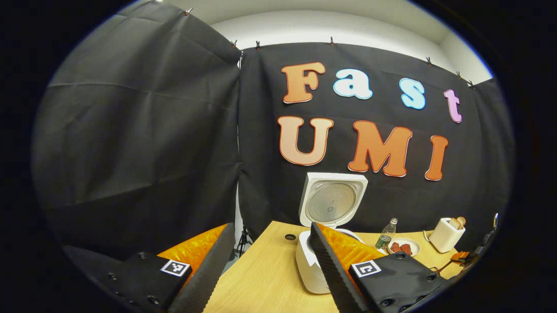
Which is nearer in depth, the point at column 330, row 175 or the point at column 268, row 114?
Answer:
point at column 330, row 175
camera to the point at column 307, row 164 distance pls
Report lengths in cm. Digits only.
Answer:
93.4
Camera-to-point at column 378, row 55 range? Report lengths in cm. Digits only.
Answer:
72.2
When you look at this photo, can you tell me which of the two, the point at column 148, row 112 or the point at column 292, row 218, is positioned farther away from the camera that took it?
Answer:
point at column 292, row 218
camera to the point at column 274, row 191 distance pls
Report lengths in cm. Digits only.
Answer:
106.3
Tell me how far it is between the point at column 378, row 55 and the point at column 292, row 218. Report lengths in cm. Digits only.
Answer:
140.8
